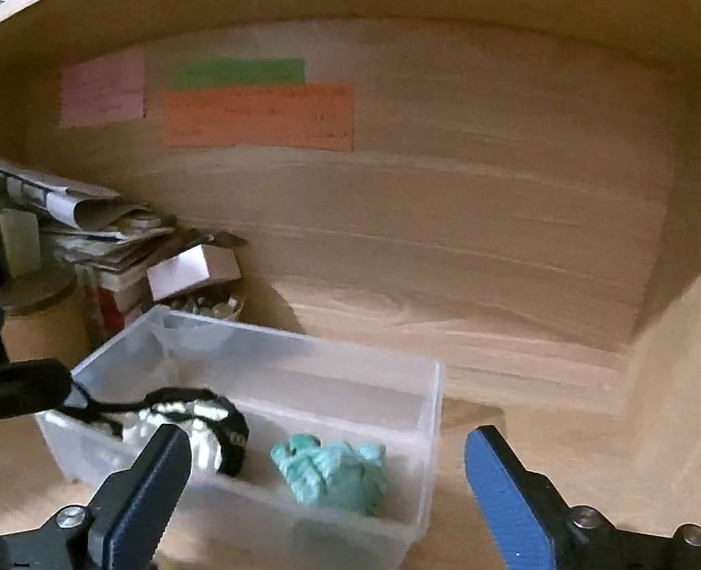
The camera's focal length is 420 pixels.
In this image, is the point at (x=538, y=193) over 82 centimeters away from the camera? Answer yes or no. no
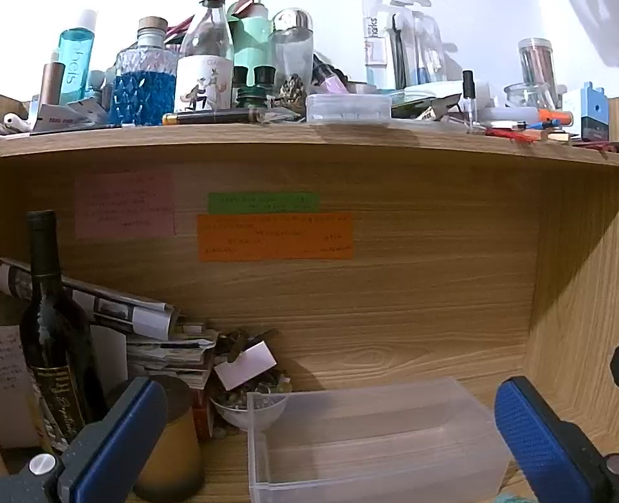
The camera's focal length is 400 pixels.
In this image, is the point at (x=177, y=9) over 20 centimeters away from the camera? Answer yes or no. yes
